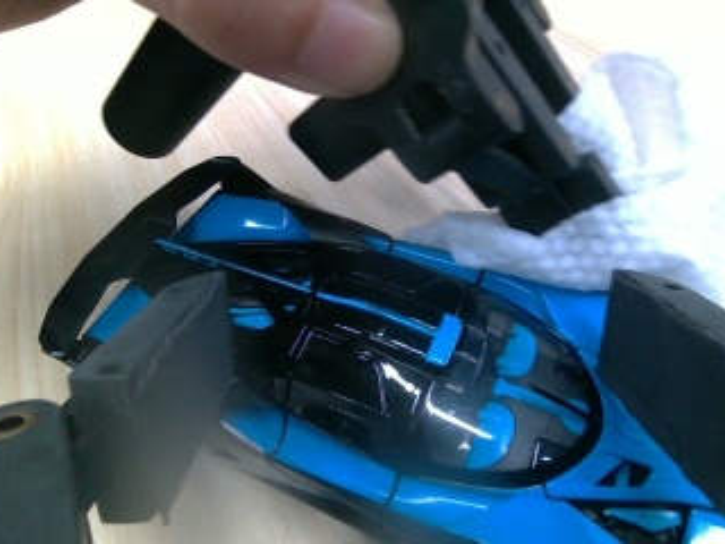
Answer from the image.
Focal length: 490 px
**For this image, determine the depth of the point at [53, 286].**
6.4 inches

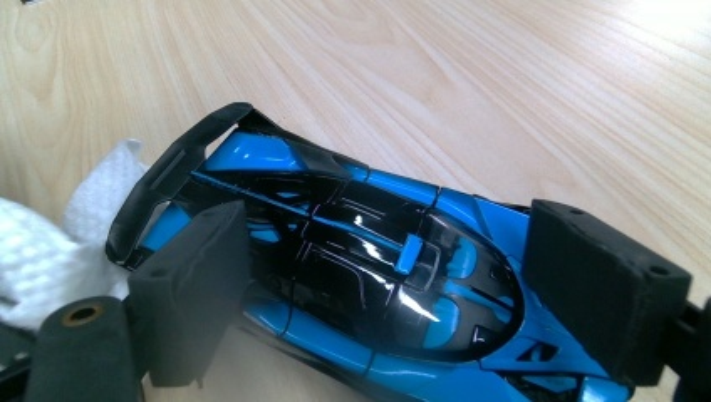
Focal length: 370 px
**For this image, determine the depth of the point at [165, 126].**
7.1 inches

